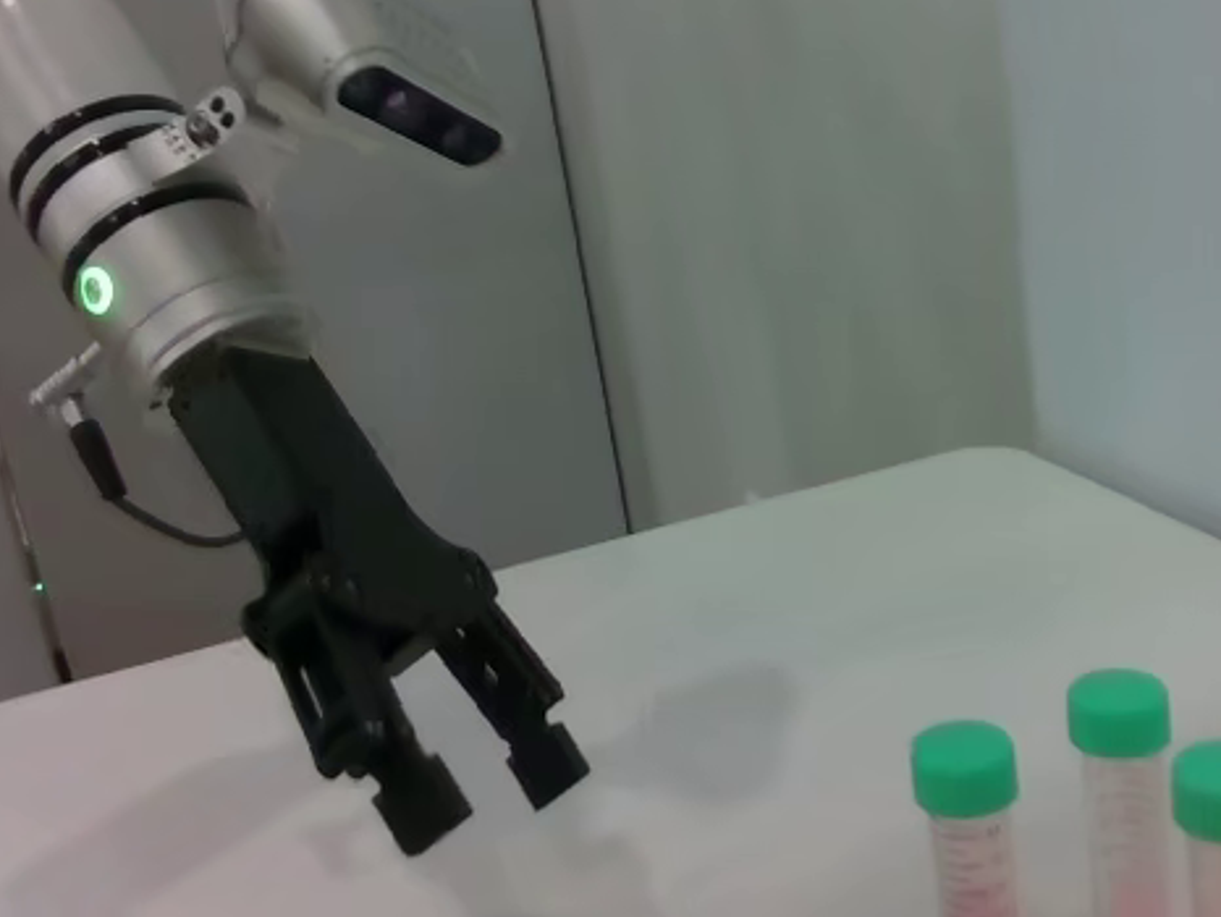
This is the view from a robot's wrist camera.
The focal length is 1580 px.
> Could you tell me the width of the round green screw cap at x=960, y=761? Report lengths in cm.
Approximately 2.0 cm
